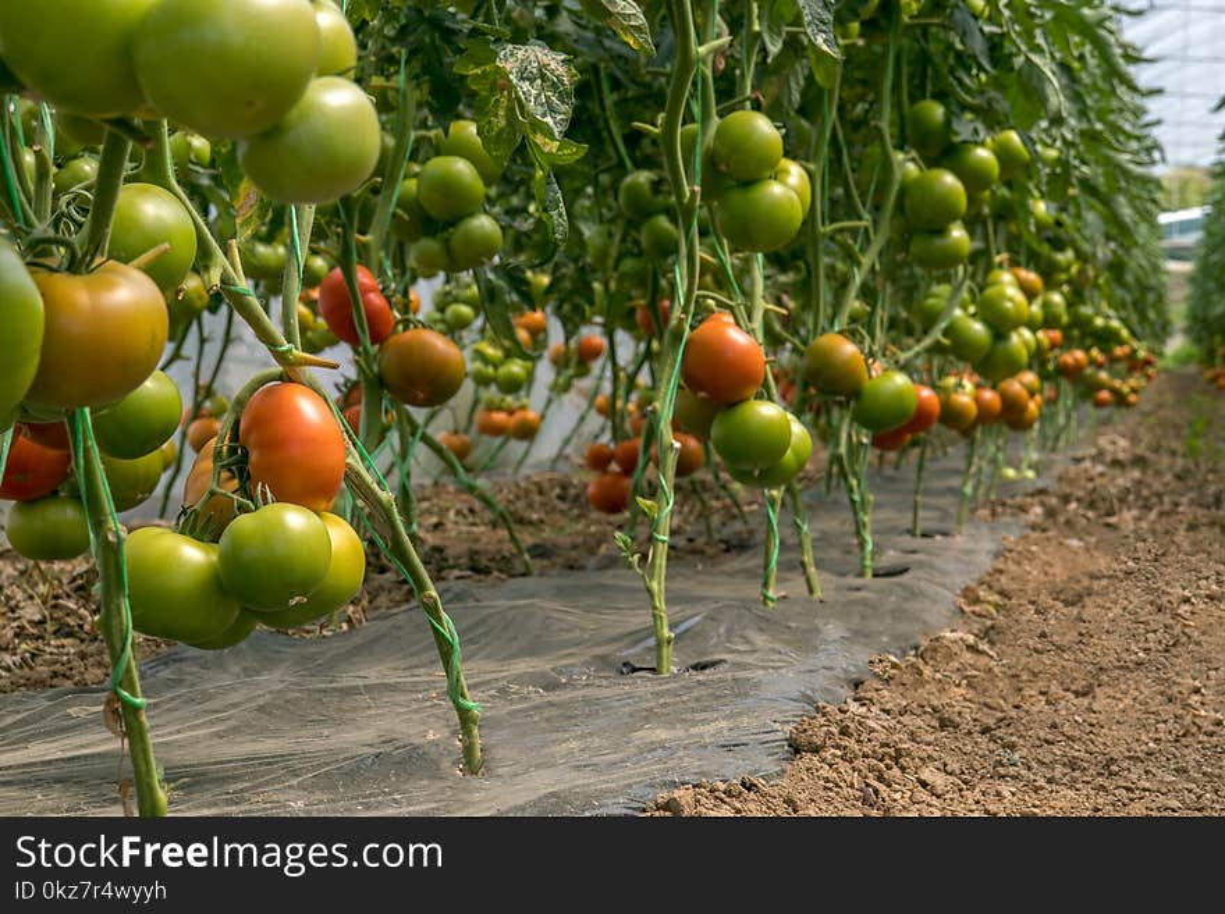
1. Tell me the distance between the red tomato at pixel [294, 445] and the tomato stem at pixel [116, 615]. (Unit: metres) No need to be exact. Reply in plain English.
Straight line: 0.15m.
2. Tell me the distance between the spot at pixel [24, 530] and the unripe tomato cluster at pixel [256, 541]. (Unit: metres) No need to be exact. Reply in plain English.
Straight line: 0.21m.
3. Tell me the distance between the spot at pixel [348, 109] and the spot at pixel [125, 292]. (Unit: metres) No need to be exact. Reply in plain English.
Straight line: 0.13m.
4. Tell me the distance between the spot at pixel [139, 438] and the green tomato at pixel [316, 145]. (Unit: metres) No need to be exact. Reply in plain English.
Straight line: 0.29m.
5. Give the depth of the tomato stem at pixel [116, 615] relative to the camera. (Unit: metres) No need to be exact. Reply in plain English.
About 0.91m.
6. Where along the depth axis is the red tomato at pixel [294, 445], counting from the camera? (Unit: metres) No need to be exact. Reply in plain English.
1.00m from the camera.
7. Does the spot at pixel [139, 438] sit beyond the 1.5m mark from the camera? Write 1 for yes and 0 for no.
0
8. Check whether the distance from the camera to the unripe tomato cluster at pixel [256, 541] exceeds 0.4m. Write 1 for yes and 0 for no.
1
